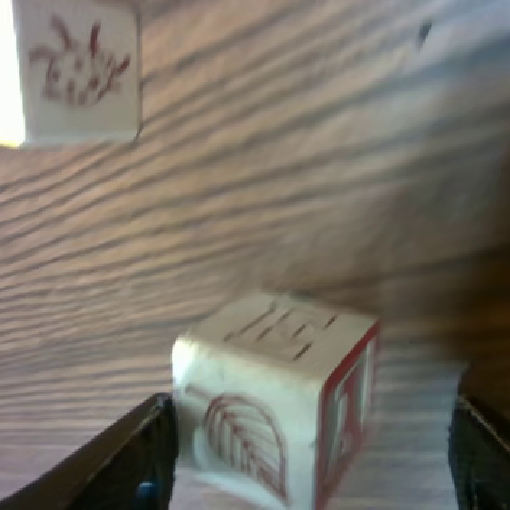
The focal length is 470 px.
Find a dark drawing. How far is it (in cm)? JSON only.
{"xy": [83, 68], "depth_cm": 9.8}
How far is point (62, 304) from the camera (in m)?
0.14
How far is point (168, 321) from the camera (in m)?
0.12
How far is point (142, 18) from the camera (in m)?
0.11
